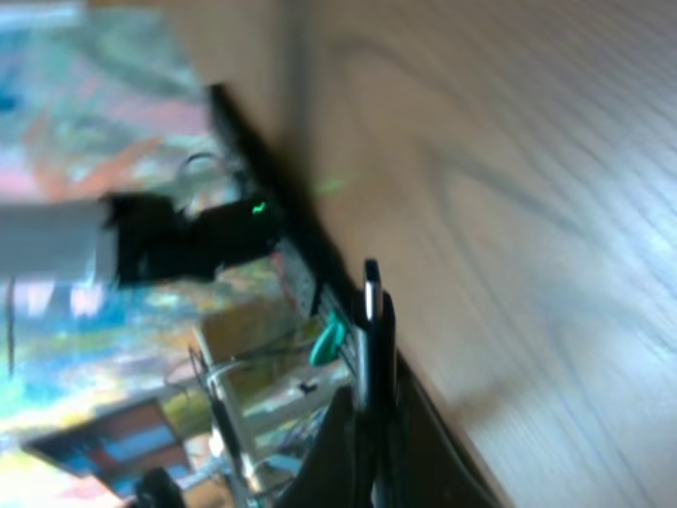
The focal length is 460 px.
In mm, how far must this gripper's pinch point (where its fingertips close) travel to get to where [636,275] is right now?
128

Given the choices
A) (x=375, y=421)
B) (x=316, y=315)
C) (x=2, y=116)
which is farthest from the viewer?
(x=2, y=116)

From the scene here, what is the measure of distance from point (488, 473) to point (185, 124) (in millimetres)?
941

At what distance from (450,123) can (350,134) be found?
0.342 feet

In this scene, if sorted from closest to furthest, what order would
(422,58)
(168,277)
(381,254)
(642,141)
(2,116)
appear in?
1. (642,141)
2. (422,58)
3. (381,254)
4. (168,277)
5. (2,116)

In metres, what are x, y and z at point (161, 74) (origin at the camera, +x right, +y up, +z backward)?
(-0.344, 0.351, -0.904)

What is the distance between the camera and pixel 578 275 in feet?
0.609

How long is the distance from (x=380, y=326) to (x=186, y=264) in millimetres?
349

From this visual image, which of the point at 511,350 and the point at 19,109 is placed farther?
the point at 19,109

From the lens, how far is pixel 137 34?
0.829 meters

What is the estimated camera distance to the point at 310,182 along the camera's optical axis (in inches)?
15.89

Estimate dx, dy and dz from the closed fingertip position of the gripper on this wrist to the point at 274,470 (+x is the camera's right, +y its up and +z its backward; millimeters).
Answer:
(-185, -577, -1209)

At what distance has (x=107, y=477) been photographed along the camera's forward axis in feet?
6.078

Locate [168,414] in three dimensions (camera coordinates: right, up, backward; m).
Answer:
(-0.628, -0.593, -1.729)

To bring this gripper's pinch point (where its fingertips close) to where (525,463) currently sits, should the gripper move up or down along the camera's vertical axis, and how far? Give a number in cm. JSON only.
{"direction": "down", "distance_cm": 8.5}

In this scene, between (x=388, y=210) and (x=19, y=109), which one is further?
(x=19, y=109)

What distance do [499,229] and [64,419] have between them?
198.2 centimetres

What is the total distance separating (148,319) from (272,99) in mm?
1267

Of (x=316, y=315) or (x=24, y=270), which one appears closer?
(x=24, y=270)

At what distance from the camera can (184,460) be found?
7.093 ft

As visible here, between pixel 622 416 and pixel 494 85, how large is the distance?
0.152 metres

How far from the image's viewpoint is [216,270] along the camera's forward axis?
16.61 inches

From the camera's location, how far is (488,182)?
0.705 feet

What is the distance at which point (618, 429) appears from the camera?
191 millimetres

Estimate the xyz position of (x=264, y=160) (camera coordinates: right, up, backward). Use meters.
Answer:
(-0.075, 0.096, -0.470)

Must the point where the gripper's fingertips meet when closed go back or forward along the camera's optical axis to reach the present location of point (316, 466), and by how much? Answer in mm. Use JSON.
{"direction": "back", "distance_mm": 29}

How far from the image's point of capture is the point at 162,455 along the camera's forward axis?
1950 millimetres
